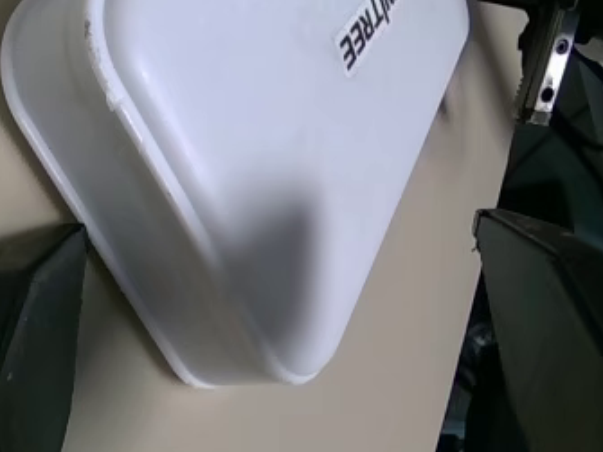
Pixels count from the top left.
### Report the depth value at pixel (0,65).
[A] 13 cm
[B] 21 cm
A

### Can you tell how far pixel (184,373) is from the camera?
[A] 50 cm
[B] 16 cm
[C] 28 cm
B

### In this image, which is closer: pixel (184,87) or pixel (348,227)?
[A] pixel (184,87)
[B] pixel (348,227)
A

